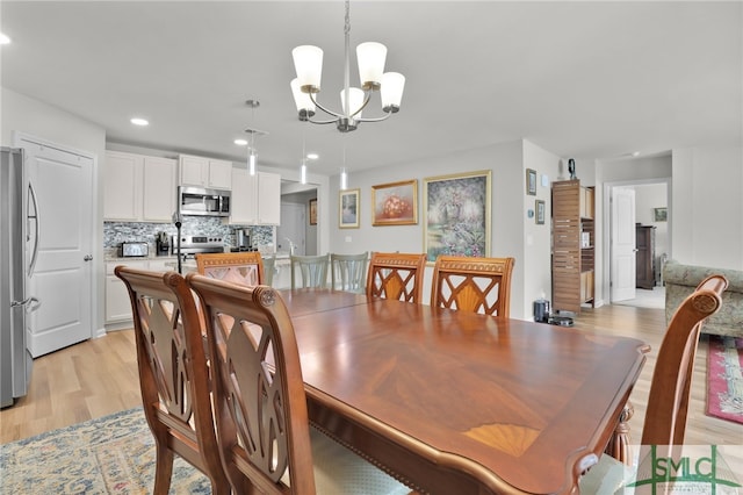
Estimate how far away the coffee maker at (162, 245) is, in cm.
483.2
